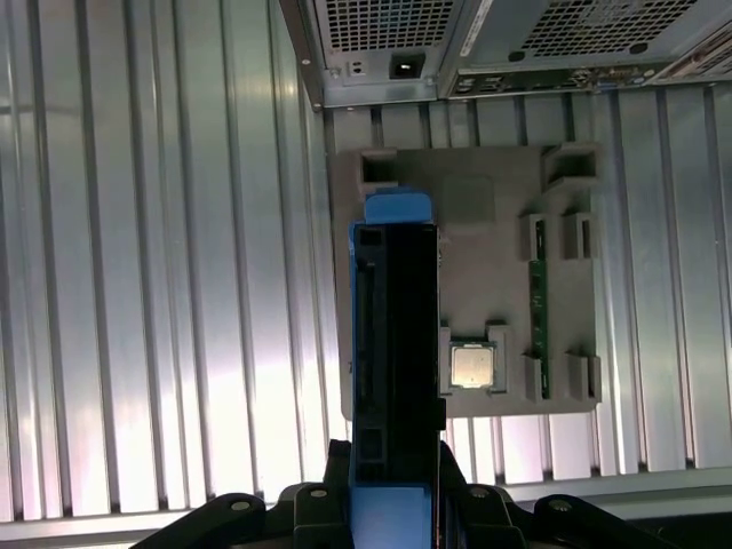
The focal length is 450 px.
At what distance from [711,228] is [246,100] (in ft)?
1.315

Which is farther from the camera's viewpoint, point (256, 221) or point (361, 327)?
point (256, 221)

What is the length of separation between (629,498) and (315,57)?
422mm

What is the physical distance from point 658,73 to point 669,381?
24.6 cm

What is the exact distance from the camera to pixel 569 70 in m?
0.324

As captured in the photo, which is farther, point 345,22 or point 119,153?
point 119,153

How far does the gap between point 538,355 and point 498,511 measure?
0.901ft

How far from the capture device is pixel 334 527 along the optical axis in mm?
92

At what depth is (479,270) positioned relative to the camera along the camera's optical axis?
0.365 m

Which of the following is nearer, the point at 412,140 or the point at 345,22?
the point at 345,22

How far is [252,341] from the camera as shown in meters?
0.371

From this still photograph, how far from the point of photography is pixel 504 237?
365 millimetres

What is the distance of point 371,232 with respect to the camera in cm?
12.3

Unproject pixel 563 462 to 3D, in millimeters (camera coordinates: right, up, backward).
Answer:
(164, -152, -373)

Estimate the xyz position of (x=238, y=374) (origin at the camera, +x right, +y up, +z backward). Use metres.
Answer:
(-0.105, -0.078, -0.371)

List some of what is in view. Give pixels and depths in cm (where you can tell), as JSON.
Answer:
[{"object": "green memory stick", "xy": [538, 316], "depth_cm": 35.5}, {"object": "disk", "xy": [395, 366], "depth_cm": 12.2}, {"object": "processor chip", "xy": [471, 366], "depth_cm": 35.2}, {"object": "tray", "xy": [480, 195]}]

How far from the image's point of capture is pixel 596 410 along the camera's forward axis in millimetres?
373

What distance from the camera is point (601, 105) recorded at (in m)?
0.372
